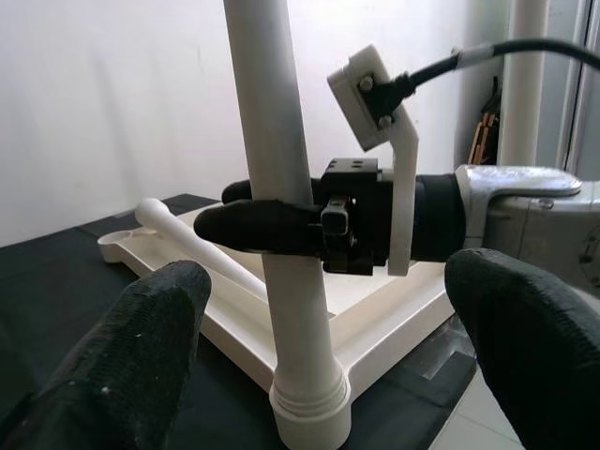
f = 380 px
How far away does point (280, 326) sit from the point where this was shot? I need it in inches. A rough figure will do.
9 in.

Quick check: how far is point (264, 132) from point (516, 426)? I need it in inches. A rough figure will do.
6 in.

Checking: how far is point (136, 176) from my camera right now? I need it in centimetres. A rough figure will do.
81 cm.

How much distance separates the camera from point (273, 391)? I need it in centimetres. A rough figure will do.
24 cm.

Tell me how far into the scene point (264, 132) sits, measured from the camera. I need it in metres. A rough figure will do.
0.18 m.

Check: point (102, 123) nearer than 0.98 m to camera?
Yes.

